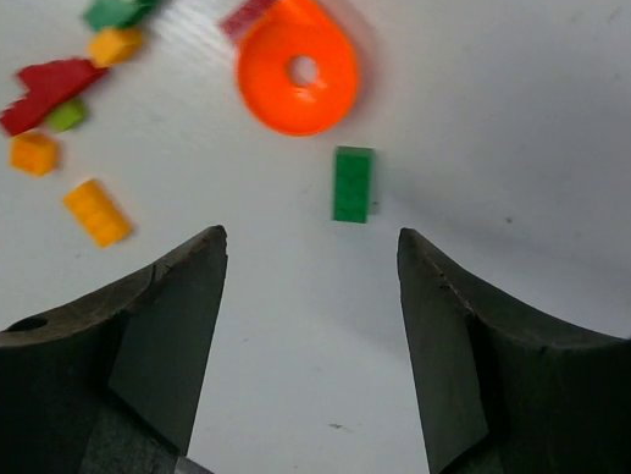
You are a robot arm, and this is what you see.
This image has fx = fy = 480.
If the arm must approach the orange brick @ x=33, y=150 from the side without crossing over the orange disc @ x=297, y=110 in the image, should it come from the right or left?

Left

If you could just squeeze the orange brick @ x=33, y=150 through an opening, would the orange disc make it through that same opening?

No

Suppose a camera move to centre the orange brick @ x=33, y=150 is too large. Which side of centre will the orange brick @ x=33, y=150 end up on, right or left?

Right

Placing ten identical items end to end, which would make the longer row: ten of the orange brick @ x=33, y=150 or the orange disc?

The orange disc

